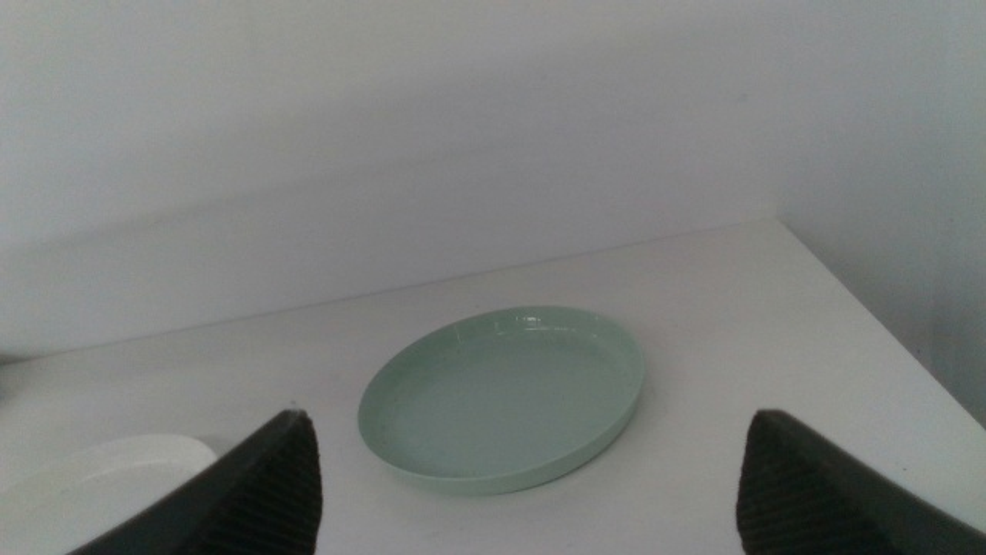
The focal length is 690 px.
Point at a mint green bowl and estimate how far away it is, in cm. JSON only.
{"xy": [509, 392], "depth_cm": 45.8}
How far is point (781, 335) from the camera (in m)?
0.460
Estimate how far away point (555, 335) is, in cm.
50.7
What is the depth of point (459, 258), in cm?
64.5
